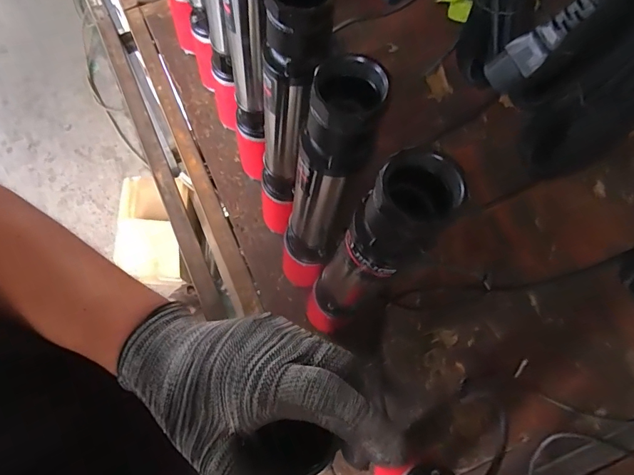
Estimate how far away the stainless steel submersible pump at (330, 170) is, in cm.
45.1
